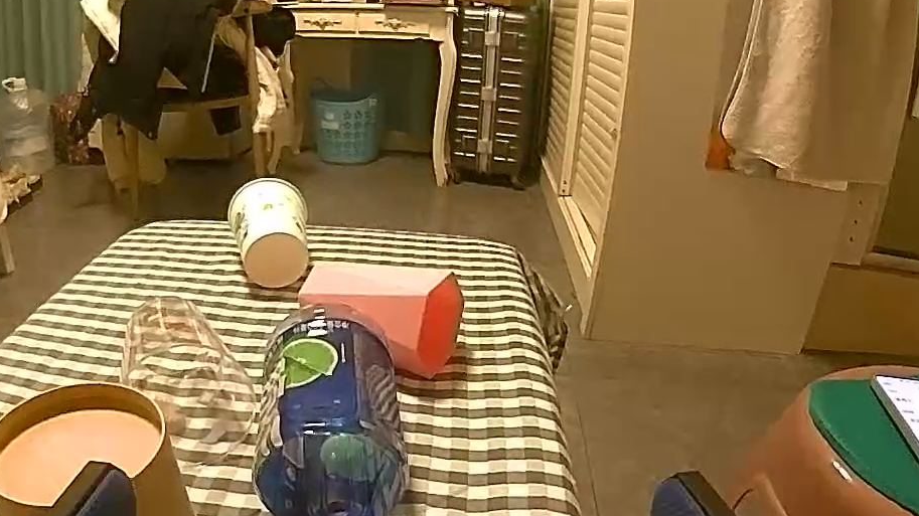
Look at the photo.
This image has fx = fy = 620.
How far should the jaws open to grab the white printed paper cup? (Unit: millimetres) Leave out the unit. 58
Could you tell me how far apart the white printed paper cup @ <271, 208> and the blue bottle @ <332, 458> really are? (Unit: millimetres) Leave out the unit. 290
Say which is nearer to the lens: the blue bottle or the white printed paper cup. blue bottle
